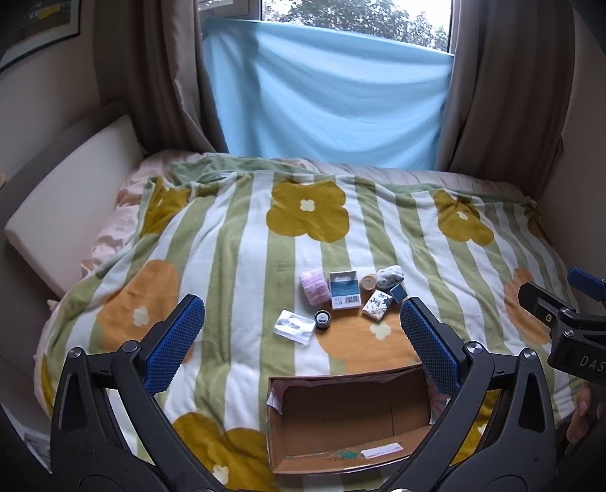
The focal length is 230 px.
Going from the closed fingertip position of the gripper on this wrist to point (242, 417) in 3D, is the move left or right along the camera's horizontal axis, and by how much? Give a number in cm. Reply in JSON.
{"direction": "left", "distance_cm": 11.6}

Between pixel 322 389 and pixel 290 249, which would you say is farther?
pixel 290 249

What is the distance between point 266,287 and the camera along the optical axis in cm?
52.1

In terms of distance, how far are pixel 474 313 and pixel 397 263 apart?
0.261 meters

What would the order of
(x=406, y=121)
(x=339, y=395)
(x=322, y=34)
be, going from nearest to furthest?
(x=339, y=395), (x=322, y=34), (x=406, y=121)

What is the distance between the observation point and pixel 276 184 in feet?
2.579

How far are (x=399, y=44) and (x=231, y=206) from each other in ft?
3.109

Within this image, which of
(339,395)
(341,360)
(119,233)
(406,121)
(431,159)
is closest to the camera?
(339,395)

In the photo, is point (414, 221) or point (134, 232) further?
point (414, 221)

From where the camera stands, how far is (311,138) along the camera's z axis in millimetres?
1049

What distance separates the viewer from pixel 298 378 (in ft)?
1.022

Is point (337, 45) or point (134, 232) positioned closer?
point (134, 232)

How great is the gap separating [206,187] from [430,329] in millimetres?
751

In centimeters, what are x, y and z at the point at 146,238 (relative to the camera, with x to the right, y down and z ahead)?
(-42.5, 1.8, 52.9)

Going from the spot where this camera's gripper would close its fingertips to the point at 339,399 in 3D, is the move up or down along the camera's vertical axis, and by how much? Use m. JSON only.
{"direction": "down", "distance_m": 0.284}

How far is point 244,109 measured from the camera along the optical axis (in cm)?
94.6

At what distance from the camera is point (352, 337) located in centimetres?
45.4

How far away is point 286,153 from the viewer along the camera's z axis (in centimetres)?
110.6

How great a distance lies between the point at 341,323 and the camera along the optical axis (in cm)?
48.7

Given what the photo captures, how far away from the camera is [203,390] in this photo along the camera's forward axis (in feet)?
1.172

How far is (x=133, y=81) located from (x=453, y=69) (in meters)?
1.312

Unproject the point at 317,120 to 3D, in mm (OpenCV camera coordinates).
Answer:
(64, -515, 985)

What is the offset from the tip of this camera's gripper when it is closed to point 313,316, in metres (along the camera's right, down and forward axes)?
(0.021, 0.153, 0.371)

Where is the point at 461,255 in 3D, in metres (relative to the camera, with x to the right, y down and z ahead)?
(0.484, 0.070, 0.596)

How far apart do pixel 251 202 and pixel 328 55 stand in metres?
0.693

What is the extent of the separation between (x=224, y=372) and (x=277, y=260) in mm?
297

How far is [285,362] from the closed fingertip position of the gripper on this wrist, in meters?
0.367
